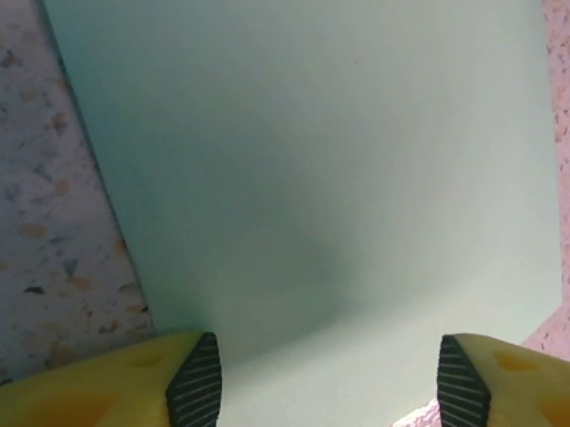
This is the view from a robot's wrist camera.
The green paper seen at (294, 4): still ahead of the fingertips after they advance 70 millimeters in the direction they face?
No.

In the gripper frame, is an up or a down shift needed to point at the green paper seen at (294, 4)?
Up.

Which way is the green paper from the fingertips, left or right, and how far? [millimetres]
Left 6 millimeters.

